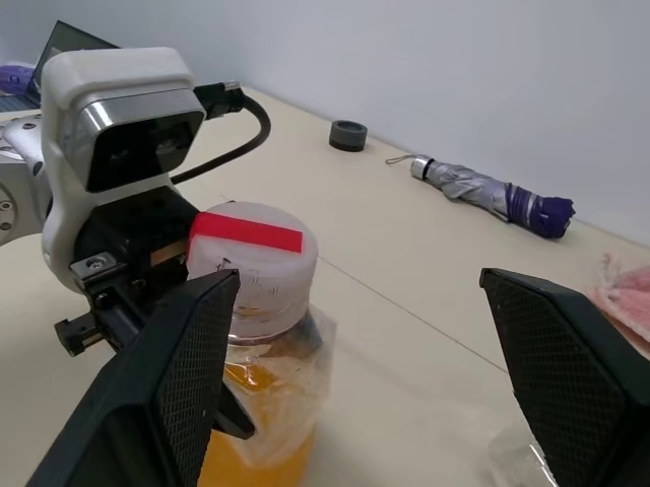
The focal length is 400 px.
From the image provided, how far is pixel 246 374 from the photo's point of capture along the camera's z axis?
5.33 inches

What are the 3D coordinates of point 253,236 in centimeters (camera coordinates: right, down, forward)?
(-2.2, -0.3, 13.6)

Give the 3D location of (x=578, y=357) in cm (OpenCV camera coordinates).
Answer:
(4.3, 1.9, 6.6)

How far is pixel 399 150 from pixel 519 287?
25.51 inches

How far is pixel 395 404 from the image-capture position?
0.276 metres

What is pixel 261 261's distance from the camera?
0.417 ft

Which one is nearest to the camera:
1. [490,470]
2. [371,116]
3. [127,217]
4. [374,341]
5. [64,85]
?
[64,85]

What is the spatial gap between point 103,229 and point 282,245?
77 millimetres

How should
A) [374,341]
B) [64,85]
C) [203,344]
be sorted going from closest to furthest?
[203,344], [64,85], [374,341]

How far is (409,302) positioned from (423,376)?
83 millimetres

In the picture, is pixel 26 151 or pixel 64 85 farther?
pixel 26 151

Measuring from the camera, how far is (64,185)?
15.2 cm

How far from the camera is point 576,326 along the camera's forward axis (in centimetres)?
6.9

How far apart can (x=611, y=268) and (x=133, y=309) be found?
44.0 cm

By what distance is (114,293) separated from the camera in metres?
0.147

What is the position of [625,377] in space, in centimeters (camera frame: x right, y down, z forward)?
(4.5, 2.0, 5.9)

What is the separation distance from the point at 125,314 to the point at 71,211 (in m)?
0.051

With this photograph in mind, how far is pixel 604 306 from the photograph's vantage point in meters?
0.389

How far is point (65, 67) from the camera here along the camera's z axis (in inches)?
4.97

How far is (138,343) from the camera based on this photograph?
2.58 inches

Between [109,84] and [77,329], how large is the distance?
0.326 ft

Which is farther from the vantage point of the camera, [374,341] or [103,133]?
[374,341]

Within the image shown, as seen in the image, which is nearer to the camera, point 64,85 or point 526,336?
point 526,336
